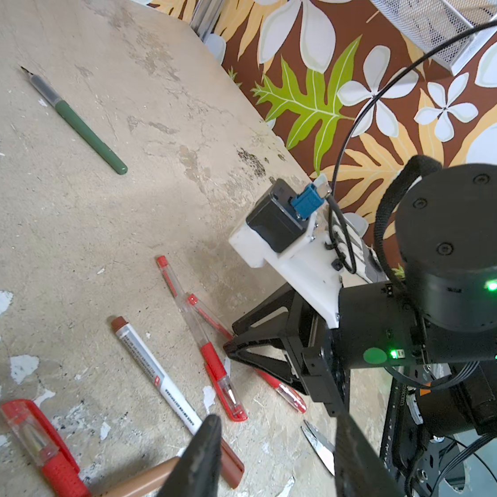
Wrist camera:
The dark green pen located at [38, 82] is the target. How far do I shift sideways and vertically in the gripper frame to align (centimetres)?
The gripper should go 22.3 centimeters to the left and 10.4 centimeters up.
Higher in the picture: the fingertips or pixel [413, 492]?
The fingertips are higher in the picture.
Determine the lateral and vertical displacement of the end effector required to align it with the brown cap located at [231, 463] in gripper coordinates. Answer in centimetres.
Aligning the claw with the brown cap located at [231, 463] in the gripper frame takes 3.3 centimeters to the left and 12.7 centimeters down.
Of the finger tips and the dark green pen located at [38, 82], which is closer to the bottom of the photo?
The finger tips are nearer the bottom of the photo than the dark green pen located at [38, 82].
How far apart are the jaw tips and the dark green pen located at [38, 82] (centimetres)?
35.7 centimeters, roughly.
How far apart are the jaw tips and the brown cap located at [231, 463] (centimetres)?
14.7 centimeters, roughly.
